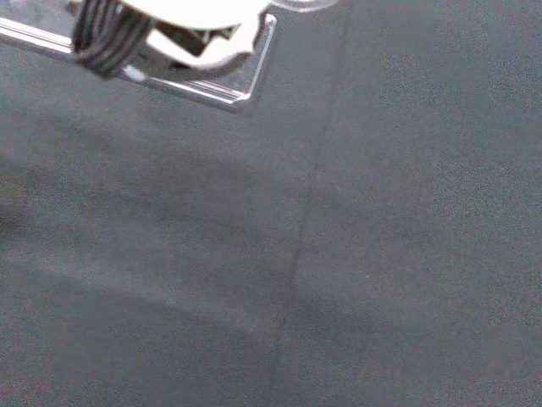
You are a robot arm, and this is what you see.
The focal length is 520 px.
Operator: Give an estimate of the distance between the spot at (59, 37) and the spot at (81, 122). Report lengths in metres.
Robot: about 0.078 meters
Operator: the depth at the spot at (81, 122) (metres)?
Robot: about 0.341 meters
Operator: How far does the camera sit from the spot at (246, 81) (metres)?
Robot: about 0.391 meters
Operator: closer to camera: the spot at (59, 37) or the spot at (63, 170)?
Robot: the spot at (63, 170)
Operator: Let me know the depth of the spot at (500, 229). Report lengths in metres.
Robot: about 0.364 meters
